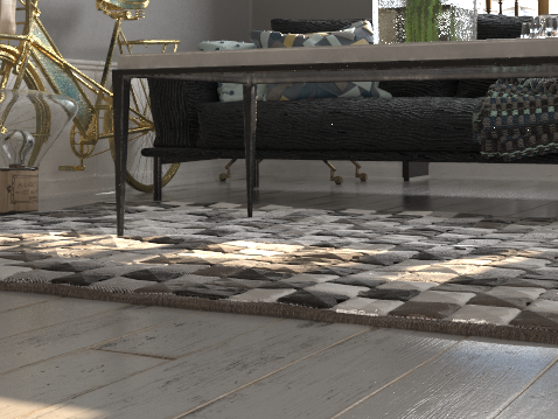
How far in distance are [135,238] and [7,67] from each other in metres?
1.34

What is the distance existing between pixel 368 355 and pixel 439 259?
875 mm

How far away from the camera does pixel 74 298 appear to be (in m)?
1.99

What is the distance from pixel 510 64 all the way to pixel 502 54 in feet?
0.11

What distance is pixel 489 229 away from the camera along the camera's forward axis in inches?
119

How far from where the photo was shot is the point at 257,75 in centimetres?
291

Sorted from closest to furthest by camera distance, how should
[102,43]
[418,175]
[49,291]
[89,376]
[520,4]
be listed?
1. [89,376]
2. [49,291]
3. [102,43]
4. [418,175]
5. [520,4]

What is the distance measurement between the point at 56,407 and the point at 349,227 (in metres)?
1.91

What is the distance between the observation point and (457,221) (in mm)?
3230

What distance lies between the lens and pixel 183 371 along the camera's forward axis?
1419mm

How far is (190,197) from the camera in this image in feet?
14.4

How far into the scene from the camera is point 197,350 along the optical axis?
155cm

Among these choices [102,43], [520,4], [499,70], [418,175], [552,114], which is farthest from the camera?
[520,4]

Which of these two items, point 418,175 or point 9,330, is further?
point 418,175

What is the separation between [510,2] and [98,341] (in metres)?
36.2

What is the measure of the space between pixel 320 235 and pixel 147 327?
118 centimetres

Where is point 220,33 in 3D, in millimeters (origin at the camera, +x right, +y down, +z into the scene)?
(-325, -963, 5608)

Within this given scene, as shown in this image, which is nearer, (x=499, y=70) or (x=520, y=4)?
(x=499, y=70)

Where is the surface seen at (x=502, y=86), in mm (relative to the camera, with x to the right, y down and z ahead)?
(797, -434, 3653)

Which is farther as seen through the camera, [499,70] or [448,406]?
[499,70]

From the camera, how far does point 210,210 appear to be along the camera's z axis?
3551 mm

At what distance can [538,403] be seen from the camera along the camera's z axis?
1261 mm

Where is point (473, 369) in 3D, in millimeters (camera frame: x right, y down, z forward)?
(259, 209, 1422)
